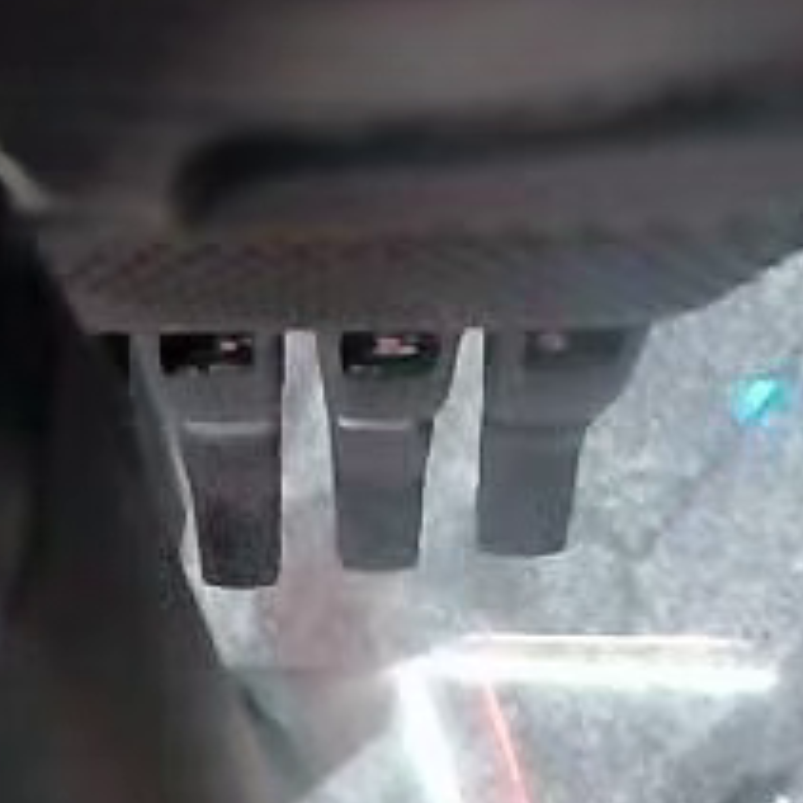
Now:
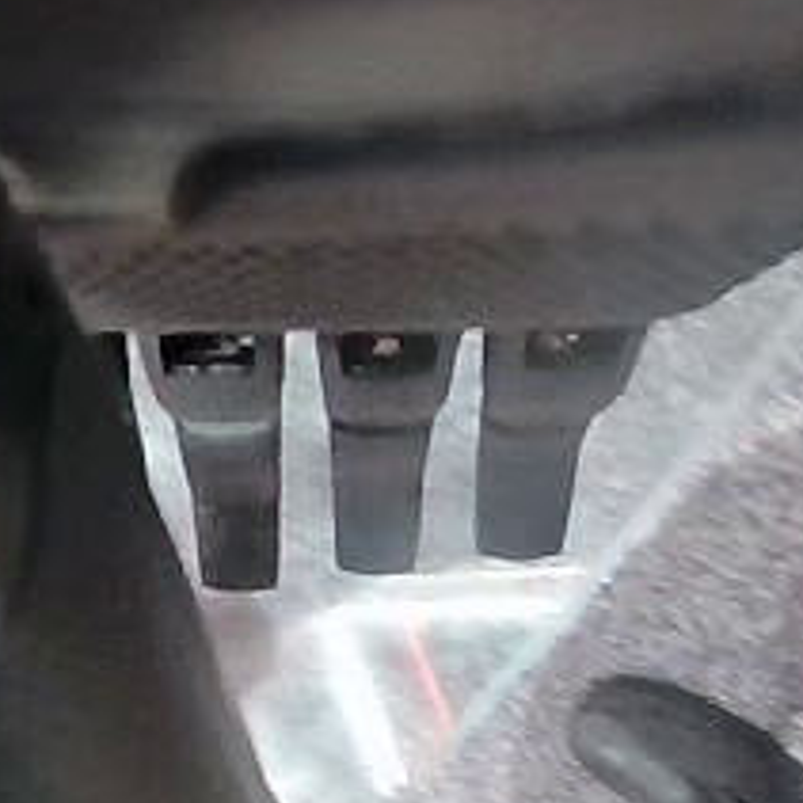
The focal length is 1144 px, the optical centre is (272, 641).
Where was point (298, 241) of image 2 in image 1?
on the gripper
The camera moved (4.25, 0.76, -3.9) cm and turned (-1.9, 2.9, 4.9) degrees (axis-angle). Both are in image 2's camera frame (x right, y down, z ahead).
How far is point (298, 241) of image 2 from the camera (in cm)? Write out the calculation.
In image 1: it moves with the camera, so can't triangulate
Depth by eye ≈ 7.0 cm
